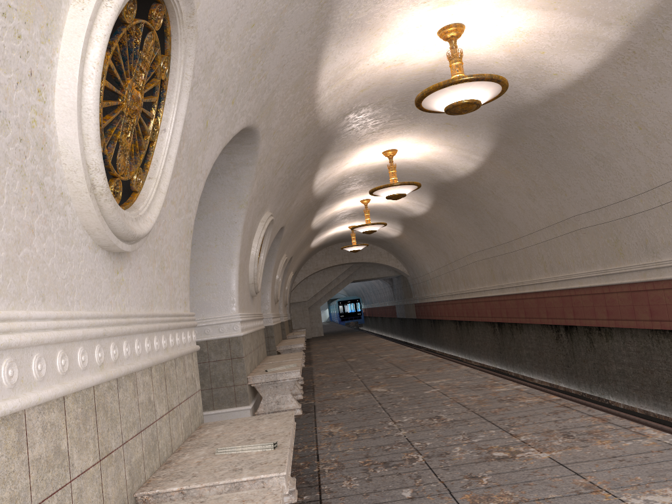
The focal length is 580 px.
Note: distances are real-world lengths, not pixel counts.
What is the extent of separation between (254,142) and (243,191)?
773 millimetres

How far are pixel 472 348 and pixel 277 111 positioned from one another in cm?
1391

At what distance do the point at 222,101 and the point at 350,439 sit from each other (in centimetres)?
301

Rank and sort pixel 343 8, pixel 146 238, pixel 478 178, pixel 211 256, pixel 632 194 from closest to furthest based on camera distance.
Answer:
pixel 146 238, pixel 343 8, pixel 211 256, pixel 632 194, pixel 478 178

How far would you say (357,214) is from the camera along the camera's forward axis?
18.4 m

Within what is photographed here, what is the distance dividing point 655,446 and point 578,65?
4.67m

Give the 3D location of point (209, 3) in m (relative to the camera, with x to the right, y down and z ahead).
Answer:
(-0.65, -1.28, 3.00)

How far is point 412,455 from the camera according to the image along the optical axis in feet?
14.0

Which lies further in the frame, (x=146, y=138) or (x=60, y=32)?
(x=146, y=138)

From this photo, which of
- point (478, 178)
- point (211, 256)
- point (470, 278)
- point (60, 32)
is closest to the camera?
point (60, 32)

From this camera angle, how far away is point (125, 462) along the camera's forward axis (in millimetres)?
2271

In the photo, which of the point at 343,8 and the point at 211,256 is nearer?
the point at 343,8

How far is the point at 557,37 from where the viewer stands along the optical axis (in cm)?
643

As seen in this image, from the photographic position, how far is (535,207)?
35.8 ft

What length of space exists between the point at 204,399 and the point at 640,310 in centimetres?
628

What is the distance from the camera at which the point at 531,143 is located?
919 centimetres

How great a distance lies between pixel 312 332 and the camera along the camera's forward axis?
1081 inches

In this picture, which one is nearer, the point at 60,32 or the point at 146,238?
the point at 60,32

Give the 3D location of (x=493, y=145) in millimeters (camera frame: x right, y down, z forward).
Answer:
(2702, -1833, 10004)

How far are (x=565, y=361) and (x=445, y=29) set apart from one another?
7661mm

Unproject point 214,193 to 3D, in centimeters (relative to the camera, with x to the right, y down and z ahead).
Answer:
(-131, -63, 626)

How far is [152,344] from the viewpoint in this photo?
9.36 ft

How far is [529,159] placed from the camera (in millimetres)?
9737
